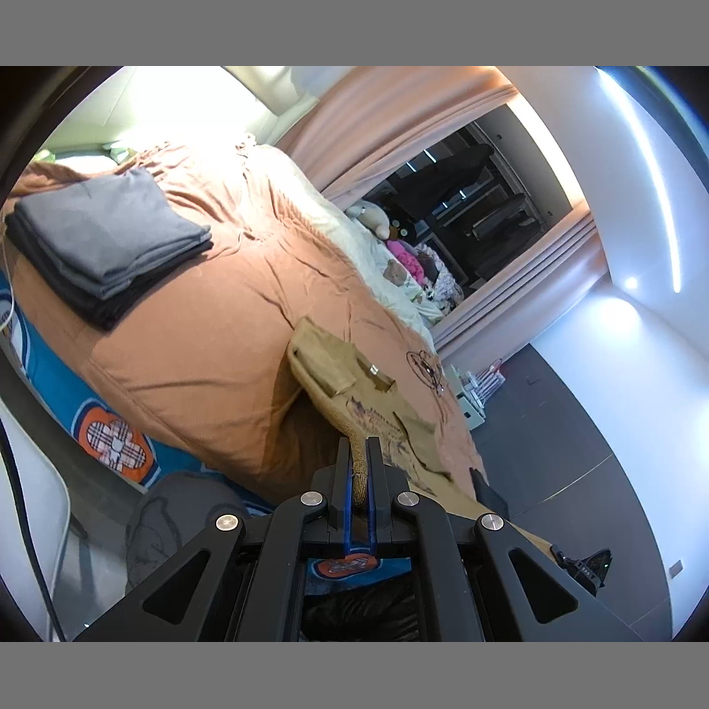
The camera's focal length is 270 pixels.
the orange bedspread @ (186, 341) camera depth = 0.317 m
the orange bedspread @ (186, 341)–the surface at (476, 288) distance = 2.686 m
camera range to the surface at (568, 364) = 1.688 m
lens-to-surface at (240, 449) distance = 0.296 m
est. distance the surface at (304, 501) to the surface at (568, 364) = 2.363 m
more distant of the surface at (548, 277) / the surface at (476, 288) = the surface at (476, 288)
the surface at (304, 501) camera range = 0.075 m
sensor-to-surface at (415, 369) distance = 1.154 m
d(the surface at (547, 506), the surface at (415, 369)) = 1.275 m
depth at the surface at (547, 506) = 1.240 m
